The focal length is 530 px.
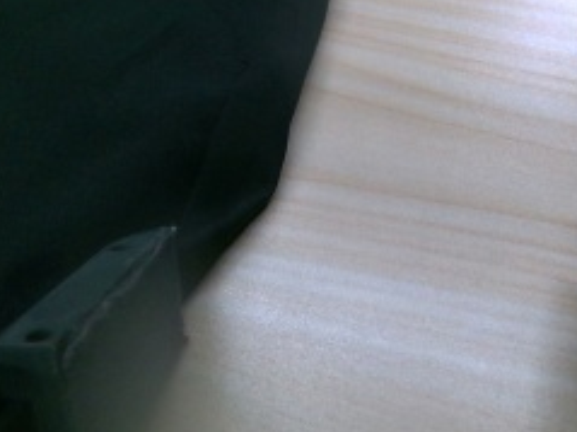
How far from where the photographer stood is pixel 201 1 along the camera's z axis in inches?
7.84

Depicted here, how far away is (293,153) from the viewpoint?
0.527 feet

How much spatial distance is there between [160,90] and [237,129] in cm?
3.4

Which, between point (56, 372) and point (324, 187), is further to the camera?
point (324, 187)

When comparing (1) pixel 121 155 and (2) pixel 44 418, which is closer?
(2) pixel 44 418

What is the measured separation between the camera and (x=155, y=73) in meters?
0.189

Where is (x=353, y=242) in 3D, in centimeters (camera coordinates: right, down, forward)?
(1.8, 0.7, 14.5)

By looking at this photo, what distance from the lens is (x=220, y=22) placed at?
193 millimetres

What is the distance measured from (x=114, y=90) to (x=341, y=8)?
8.3 cm

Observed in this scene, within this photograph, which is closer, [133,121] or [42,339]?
[42,339]

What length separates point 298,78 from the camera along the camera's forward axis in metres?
0.171

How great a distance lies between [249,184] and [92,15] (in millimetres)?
101

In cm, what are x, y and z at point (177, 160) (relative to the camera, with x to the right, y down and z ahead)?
(-3.5, -1.8, 17.3)

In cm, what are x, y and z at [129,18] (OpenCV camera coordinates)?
(-5.8, -7.3, 20.2)

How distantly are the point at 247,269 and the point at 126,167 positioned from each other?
5.9cm

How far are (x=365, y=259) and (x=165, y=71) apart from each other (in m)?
0.100

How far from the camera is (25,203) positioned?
17.7 cm

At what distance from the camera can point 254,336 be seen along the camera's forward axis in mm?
138

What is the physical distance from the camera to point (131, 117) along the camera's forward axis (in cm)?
18.3

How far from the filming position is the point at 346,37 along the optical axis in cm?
17.2
